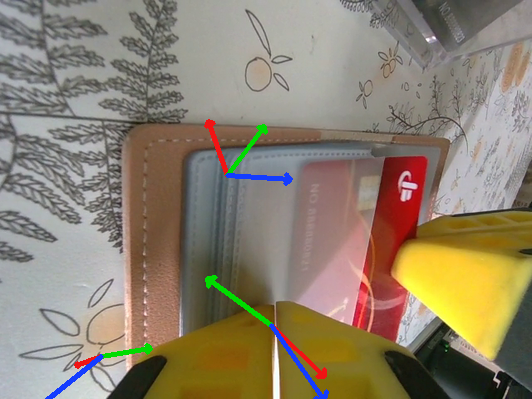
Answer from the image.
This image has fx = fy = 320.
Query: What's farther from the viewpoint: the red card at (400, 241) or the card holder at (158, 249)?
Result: As for the red card at (400, 241) and the card holder at (158, 249), the farther away is the red card.
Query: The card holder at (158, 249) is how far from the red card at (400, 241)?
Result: From the red card at (400, 241) to the card holder at (158, 249) it is 8.9 centimetres.
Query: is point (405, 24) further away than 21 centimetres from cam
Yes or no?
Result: No.
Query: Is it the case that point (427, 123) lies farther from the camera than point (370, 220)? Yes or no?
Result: Yes.
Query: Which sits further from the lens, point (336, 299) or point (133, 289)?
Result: Comparing point (336, 299) and point (133, 289), the more distant object is point (336, 299).
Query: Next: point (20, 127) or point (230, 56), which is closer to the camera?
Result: Between point (20, 127) and point (230, 56), the one more in the foreground is point (20, 127).
